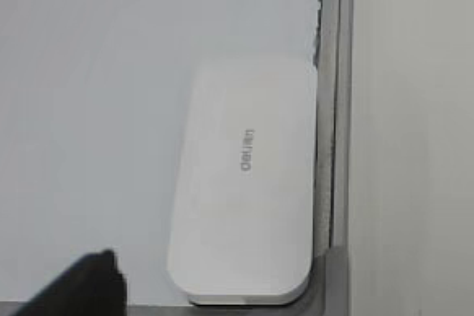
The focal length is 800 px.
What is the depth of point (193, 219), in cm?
34.1
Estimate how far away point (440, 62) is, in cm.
43.2
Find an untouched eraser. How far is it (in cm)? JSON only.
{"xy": [241, 214], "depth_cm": 34.0}
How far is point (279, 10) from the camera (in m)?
0.449
